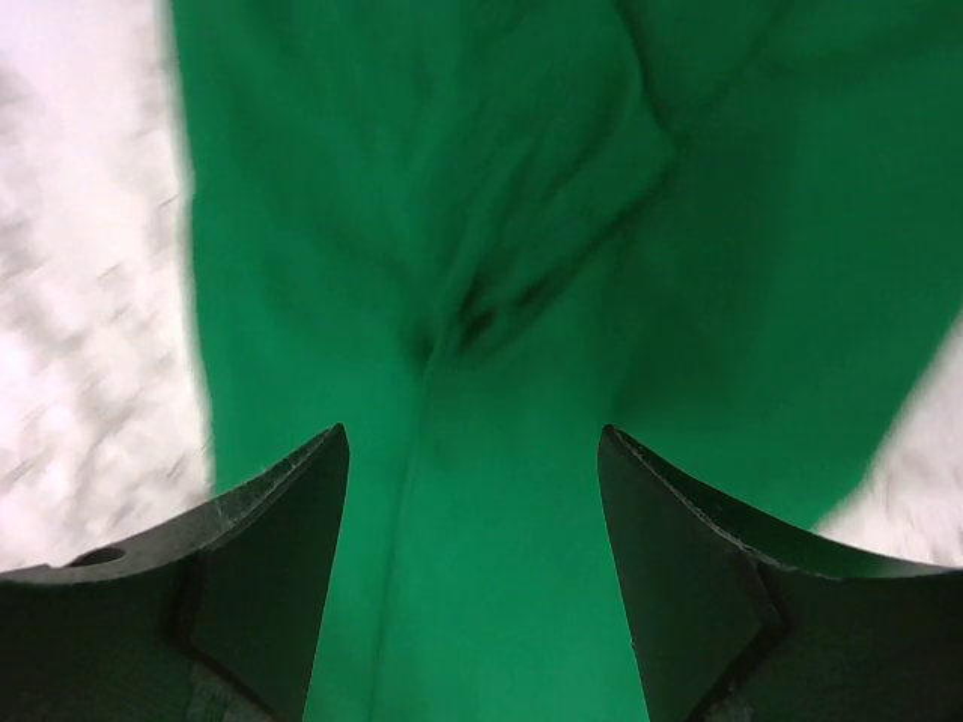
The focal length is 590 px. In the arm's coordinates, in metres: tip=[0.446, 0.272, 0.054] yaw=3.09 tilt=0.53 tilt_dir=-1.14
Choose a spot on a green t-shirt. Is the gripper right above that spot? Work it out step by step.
Green t-shirt: at (500, 229)
Where the gripper would land: (498, 393)
Gap right in the picture ≈ 0.000 m
Gap up in the picture ≈ 0.049 m
Picture right, in the arm's axes = (cos(yaw), sin(yaw)) = (cos(3.09), sin(3.09)) = (-0.999, 0.052)
Picture up, in the arm's axes = (-sin(yaw), cos(yaw)) = (-0.052, -0.999)
Move = gap right × picture right + gap up × picture up = 0.000 × (-0.999, 0.052) + 0.049 × (-0.052, -0.999) = (-0.003, -0.049) m
New position = tip + move = (0.446, 0.272) + (-0.003, -0.049) = (0.443, 0.223) m
Distance to move = √((-0.003)² + (-0.049)²) = 0.049 m
Lined up (within 0.02 m)? 0.049 ≥ 0.02, so no
